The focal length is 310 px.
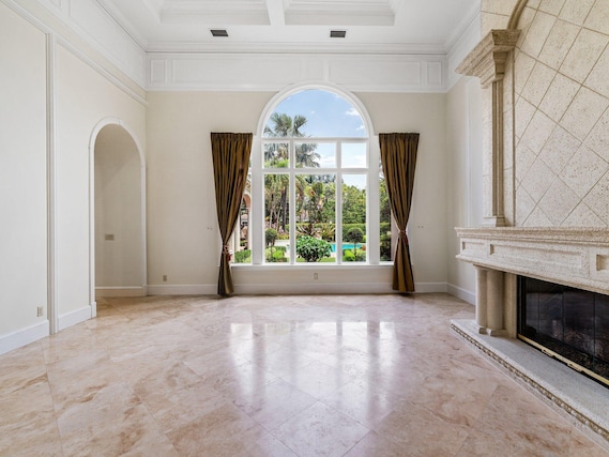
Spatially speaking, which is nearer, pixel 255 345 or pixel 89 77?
pixel 255 345

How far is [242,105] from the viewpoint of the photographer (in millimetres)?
5812

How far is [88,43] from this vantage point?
4.41 m

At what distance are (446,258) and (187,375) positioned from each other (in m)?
4.73

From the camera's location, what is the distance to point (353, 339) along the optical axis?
342 centimetres

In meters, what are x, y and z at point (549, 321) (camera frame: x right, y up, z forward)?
(2.20, -0.84, 2.70)

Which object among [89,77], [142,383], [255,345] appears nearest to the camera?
[142,383]

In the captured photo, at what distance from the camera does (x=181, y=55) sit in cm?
577

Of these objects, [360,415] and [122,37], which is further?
[122,37]

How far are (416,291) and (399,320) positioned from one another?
5.92ft

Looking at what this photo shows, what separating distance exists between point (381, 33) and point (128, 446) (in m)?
6.11

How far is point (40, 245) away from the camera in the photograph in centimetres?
366

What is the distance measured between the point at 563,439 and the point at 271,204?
16.5 feet

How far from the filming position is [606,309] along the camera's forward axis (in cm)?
216

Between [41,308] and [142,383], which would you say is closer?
[142,383]

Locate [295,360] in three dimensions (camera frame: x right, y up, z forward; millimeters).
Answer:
(-73, -1237, 2943)

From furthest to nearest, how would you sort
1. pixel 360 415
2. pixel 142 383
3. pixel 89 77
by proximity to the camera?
pixel 89 77, pixel 142 383, pixel 360 415

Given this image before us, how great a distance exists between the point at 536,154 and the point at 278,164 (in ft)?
13.7

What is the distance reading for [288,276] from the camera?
19.1 ft

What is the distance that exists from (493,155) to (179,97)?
5277 millimetres

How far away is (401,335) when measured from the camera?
11.5 feet

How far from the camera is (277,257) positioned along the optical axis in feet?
19.6

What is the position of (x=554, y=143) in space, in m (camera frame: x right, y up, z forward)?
(2.16, 0.73, 2.59)
